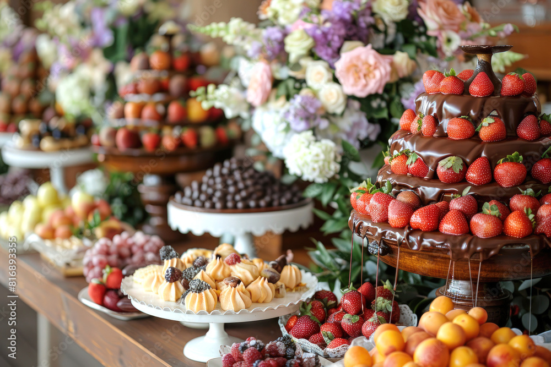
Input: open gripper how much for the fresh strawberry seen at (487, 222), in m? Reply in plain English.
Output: 0.04 m wide.
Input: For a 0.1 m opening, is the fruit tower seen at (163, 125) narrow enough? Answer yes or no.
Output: no
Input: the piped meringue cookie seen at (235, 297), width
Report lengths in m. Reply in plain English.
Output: roughly 0.04 m
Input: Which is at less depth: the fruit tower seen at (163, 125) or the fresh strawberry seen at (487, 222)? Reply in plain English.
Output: I'd say the fresh strawberry.
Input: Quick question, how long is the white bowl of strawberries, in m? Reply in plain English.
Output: Roughly 0.19 m.
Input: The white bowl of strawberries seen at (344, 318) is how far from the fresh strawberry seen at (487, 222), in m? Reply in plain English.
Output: ~0.27 m
